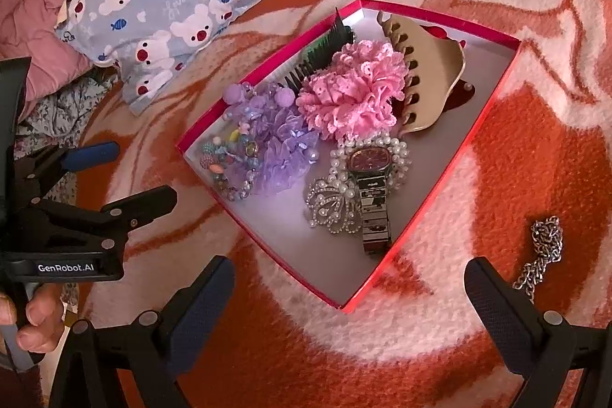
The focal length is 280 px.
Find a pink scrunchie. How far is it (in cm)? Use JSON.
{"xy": [355, 91], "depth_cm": 19.4}
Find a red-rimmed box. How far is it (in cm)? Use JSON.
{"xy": [427, 168], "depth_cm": 19.2}
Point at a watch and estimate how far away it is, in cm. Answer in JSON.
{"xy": [371, 183], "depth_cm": 17.8}
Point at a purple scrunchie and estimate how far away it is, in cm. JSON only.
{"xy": [282, 147], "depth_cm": 19.1}
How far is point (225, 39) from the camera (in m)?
0.389
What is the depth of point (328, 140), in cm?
21.9
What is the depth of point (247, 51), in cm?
34.6
